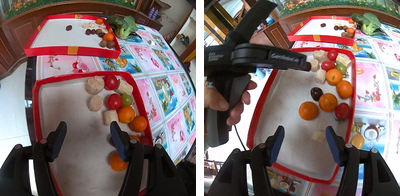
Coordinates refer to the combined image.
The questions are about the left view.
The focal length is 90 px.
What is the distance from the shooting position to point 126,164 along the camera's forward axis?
0.126 m

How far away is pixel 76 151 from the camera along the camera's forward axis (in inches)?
5.57

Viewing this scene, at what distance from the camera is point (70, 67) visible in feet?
0.680

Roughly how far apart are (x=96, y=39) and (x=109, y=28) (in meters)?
0.092

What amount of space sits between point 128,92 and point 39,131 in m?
0.183

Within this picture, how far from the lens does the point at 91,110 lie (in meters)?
0.169

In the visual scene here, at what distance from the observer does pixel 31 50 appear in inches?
6.68

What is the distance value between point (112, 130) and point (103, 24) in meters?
0.418

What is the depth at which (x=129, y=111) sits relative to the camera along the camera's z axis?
0.162 m

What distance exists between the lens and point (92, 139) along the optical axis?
0.157 meters

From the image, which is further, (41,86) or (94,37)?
(94,37)

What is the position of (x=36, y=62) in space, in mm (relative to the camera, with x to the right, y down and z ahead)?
(-153, -93, 186)

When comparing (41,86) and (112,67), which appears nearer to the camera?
(41,86)

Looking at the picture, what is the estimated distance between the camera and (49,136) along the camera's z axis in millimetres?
78

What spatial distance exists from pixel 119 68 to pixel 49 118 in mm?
208

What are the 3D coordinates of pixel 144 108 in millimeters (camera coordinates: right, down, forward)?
(101, 21, 181)
